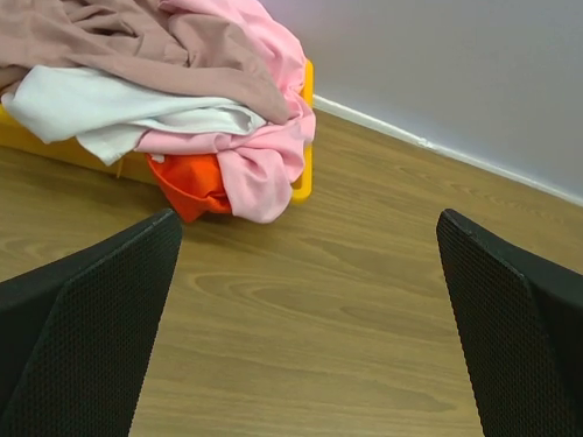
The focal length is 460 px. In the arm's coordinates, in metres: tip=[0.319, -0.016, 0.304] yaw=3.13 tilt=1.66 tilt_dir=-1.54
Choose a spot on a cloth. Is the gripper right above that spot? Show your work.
Cloth: at (61, 104)
Spot straight below the gripper: below the picture
Offset right in the picture ≈ -0.143 m
Offset up in the picture ≈ 0.203 m
Picture right, in the arm's axes = (cos(yaw), sin(yaw)) = (cos(3.13), sin(3.13)) = (-1.000, 0.012)
Picture up, in the arm's axes = (-sin(yaw), cos(yaw)) = (-0.012, -1.000)
Move = offset right × picture right + offset up × picture up = -0.143 × (-1.000, 0.012) + 0.203 × (-0.012, -1.000) = (0.141, -0.205) m
Target = tip + move = (0.319, -0.016) + (0.141, -0.205) = (0.460, -0.221) m
Distance to move = √(0.141² + (-0.205)²) = 0.249 m
Lined up (within 0.02 m)? 0.249 ≥ 0.02, so no
